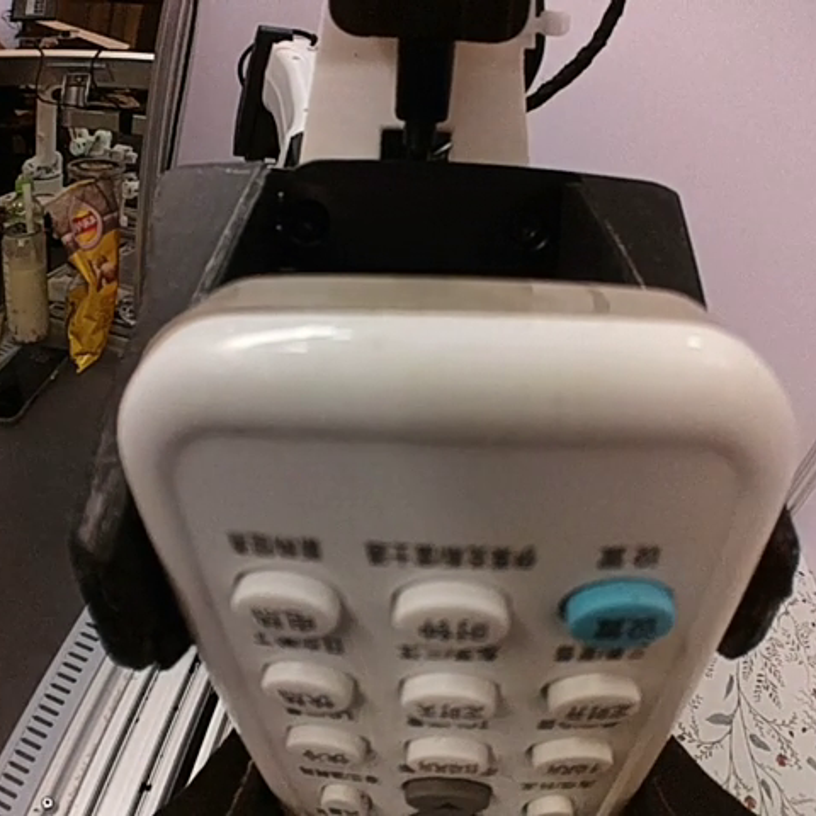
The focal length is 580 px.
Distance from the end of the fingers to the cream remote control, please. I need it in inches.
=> approx 2.9 inches
